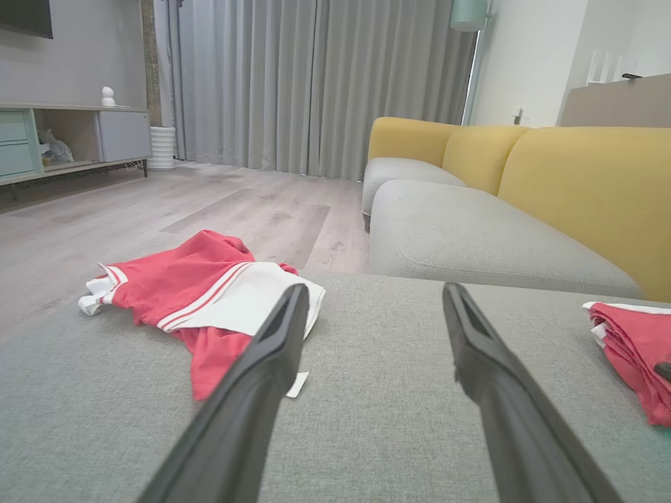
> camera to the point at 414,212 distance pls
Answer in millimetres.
Estimated at 962 millimetres.
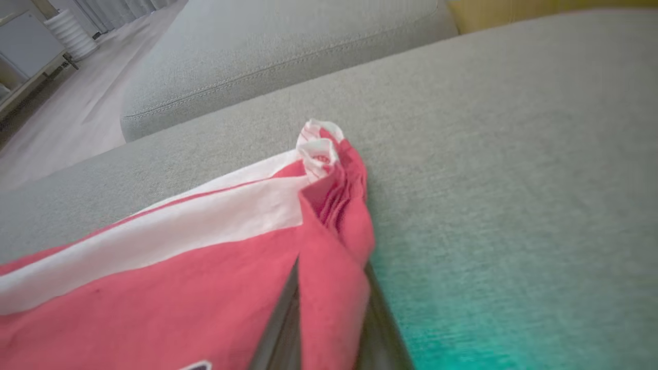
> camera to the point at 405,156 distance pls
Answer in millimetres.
Estimated at 131 millimetres.
